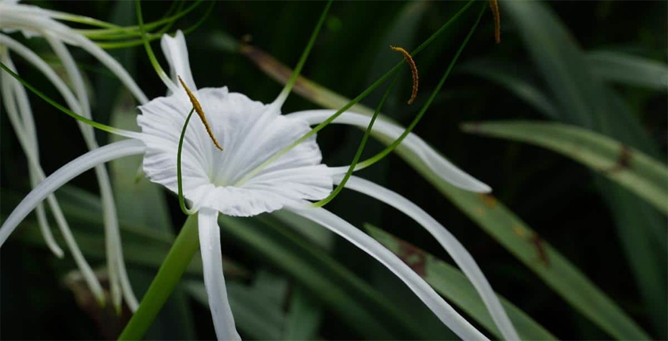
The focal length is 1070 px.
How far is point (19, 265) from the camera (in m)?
0.455
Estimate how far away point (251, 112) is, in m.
0.276
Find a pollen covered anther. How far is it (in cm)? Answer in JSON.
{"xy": [200, 113], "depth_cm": 23.1}
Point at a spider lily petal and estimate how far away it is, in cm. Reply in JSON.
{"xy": [101, 176], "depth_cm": 30.6}
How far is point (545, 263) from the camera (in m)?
0.381
